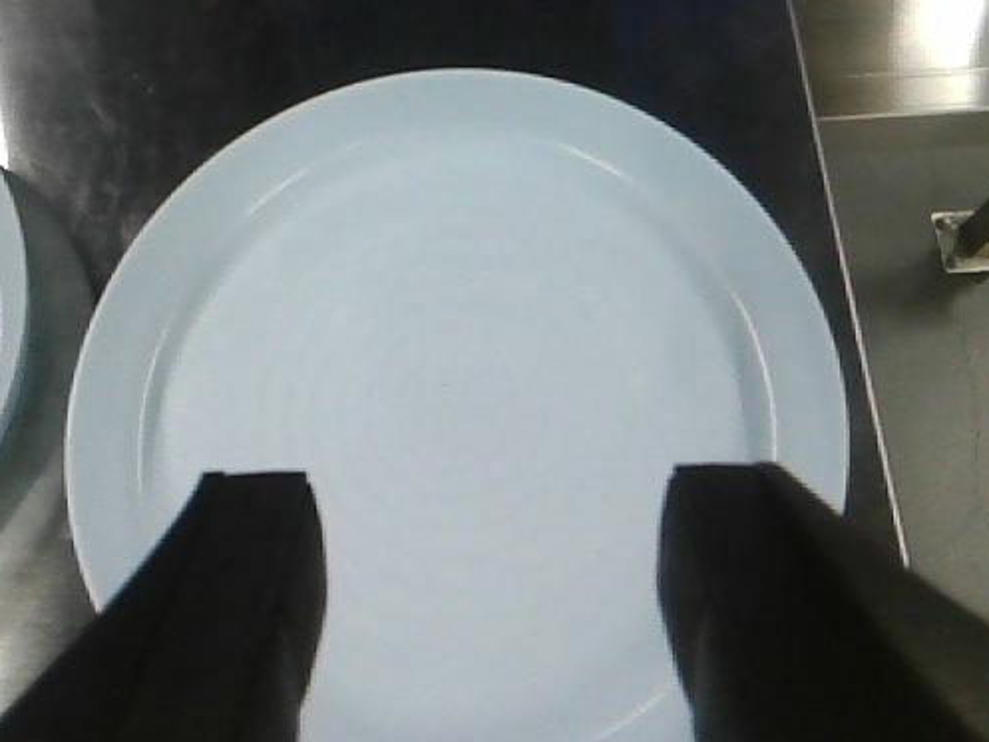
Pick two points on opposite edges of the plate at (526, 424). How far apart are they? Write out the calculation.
True size ≈ 18.6 cm
Edge pixels: (68, 424), (844, 424)
Size in the image = 844 − 68 = 776 px
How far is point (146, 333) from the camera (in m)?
0.256
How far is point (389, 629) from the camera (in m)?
0.234
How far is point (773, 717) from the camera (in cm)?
7.6
